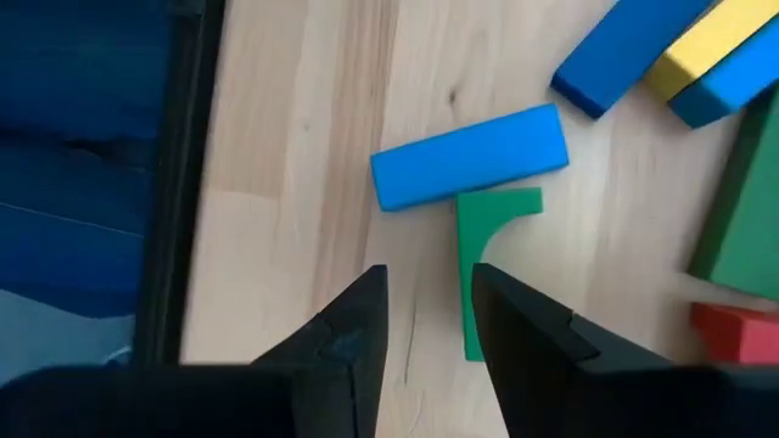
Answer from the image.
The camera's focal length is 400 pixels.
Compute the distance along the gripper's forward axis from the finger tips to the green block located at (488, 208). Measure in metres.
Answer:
The green block located at (488, 208): 0.038 metres.
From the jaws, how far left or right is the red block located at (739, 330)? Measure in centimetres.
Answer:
I'd say 9.7 centimetres to the right.
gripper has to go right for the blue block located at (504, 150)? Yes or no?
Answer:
Yes.
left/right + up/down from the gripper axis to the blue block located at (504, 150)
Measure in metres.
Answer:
You'd move 0.034 metres to the right and 0.027 metres up.
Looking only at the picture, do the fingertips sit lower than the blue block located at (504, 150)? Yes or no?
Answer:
Yes.
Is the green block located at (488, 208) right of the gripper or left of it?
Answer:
The answer is right.
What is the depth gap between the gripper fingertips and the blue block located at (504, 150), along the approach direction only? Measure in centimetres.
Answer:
5.4 centimetres forward.
